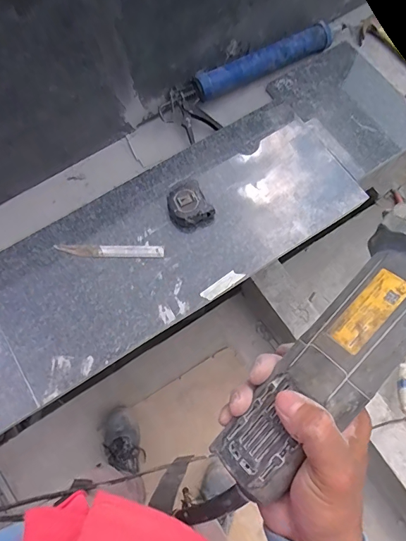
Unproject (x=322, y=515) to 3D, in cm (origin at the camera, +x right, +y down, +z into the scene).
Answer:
(6.9, 14.1, 22.4)

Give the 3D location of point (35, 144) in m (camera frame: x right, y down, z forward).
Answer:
(-0.357, -0.270, 0.845)

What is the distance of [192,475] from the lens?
3.853ft

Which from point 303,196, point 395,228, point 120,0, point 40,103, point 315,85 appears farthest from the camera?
point 315,85

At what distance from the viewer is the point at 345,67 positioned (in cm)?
102.6

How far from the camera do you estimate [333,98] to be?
0.989m

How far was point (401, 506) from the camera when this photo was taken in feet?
3.874

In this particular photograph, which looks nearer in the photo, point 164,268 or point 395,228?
point 395,228

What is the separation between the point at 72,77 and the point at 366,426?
78.3cm

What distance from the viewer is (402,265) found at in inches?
9.69

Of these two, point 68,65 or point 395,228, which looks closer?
point 395,228

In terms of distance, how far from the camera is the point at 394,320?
0.236m

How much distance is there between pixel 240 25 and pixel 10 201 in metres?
0.672

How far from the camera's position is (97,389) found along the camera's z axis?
4.391 feet

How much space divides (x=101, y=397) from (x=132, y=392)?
109mm

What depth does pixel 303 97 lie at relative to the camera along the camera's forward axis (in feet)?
3.262

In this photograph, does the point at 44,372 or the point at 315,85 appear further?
the point at 315,85

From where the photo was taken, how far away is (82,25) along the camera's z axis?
69.4 cm

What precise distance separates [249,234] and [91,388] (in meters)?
0.845

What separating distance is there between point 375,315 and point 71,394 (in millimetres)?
1291

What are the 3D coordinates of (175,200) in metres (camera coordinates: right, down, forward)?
(-0.056, -0.144, 0.813)

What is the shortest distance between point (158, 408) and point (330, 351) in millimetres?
1190

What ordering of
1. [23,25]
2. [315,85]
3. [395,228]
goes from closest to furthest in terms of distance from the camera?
[395,228]
[23,25]
[315,85]
